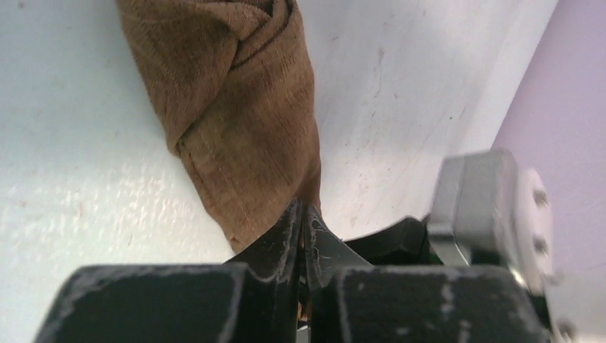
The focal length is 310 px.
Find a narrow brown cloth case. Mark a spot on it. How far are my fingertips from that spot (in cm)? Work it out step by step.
Where the fingertips would meet: at (301, 209), depth ≈ 14.9 cm
Narrow brown cloth case: at (219, 50), depth ≈ 11.8 cm
Ahead = object depth - fingertip depth = 11.8 - 14.9 = -3.1 cm
Right of the fingertips ≈ -3.1 cm
Down from the fingertips ≈ -6.5 cm
Distance = √(ahead² + right² + down²) = √((-3.1)² + (-3.1)² + (-6.5)²) = 7.8 cm
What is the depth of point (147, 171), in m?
0.150
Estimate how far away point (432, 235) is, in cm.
10.3
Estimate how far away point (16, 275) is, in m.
0.127
